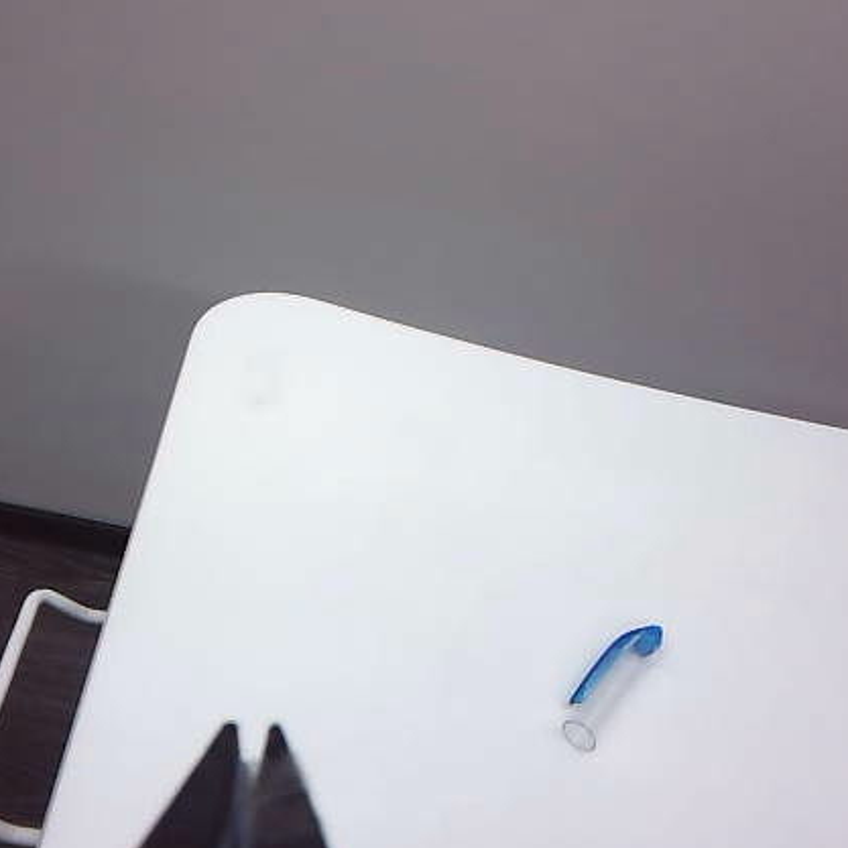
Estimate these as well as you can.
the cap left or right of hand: Right
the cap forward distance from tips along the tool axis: 20.0cm
